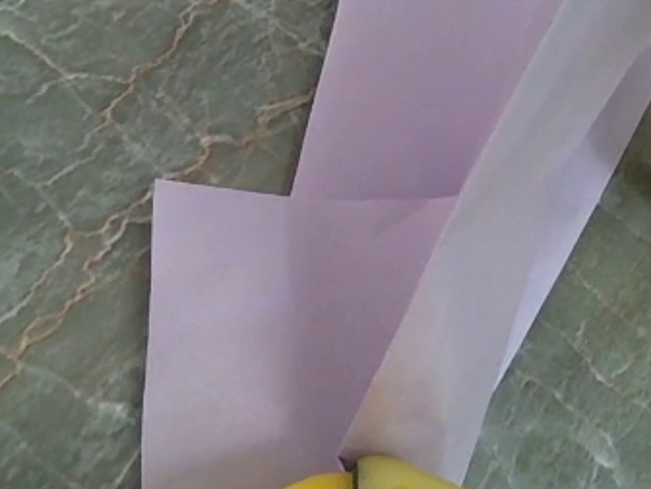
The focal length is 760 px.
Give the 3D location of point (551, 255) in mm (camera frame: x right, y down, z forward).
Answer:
(37, 2, 123)

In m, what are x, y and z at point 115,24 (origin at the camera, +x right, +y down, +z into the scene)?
(-0.030, -0.031, 0.109)

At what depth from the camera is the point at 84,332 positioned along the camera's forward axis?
94 millimetres

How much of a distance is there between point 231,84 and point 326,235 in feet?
0.087

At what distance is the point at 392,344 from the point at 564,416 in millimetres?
31

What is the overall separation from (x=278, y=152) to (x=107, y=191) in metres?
0.025

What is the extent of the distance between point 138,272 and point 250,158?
2.3 centimetres

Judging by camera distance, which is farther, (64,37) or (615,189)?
(615,189)

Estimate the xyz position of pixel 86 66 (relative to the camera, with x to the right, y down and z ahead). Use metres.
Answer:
(-0.033, -0.024, 0.105)

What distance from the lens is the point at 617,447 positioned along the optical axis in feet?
0.380

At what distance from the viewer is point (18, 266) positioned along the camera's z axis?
0.094 meters

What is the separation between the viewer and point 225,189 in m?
0.107

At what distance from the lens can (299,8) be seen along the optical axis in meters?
0.121

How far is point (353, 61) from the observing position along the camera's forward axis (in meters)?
0.120

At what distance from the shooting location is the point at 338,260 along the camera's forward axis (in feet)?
0.354

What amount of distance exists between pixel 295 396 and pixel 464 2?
74 mm

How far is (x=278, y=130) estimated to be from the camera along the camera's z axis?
11.2 centimetres

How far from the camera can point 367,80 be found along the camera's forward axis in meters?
0.120

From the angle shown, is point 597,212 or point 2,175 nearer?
point 2,175

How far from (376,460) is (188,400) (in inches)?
0.96
